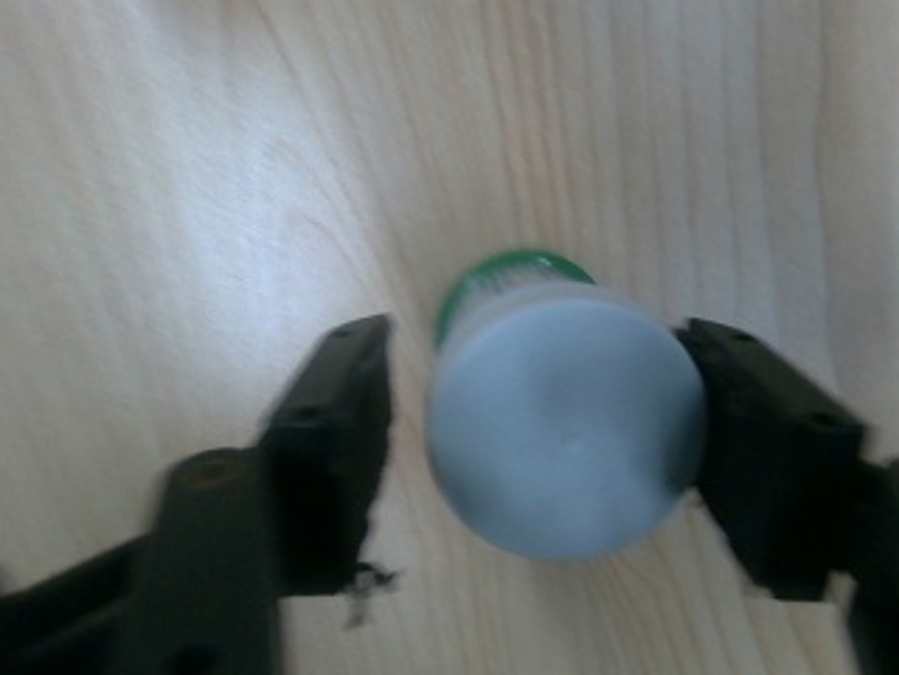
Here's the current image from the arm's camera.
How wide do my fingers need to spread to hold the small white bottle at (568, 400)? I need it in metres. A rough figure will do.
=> 0.04
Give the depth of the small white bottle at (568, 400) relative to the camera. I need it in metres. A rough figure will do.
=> 0.08
